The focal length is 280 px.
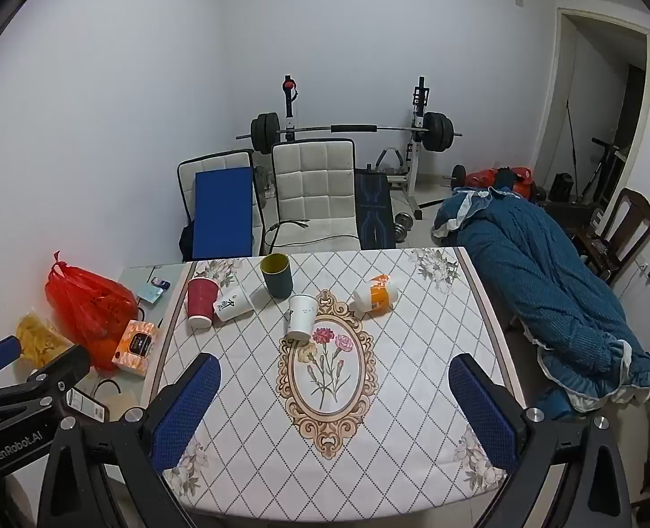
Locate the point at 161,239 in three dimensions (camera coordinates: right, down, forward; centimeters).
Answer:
(-75.0, -11.8, 109.4)

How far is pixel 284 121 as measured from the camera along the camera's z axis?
2.02 metres

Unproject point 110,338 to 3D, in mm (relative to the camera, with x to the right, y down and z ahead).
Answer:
(-580, 192, 550)

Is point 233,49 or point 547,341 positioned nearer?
point 547,341

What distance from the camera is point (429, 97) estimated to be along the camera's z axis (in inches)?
75.44

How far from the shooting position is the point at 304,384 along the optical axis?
1.799 ft

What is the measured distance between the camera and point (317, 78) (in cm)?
182.1

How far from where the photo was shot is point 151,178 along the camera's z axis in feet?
3.24

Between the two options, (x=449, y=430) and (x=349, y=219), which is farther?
(x=349, y=219)

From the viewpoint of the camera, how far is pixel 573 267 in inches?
42.91

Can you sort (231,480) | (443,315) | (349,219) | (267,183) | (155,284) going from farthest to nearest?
(267,183), (349,219), (155,284), (443,315), (231,480)

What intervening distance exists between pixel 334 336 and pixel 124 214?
0.89 meters

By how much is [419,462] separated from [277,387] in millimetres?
337

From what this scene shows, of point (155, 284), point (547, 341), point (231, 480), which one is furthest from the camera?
point (547, 341)

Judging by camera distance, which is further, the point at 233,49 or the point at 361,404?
the point at 233,49

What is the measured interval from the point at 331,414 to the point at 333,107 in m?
2.20

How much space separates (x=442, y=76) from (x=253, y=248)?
6.774ft

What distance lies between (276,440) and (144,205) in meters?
1.02

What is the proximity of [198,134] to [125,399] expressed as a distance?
1.47 metres

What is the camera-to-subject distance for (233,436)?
18.10 inches

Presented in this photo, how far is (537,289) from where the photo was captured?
3.447ft

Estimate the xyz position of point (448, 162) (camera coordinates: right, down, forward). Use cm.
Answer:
(120.3, -101.5, 238.9)

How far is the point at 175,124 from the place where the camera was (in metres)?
1.13
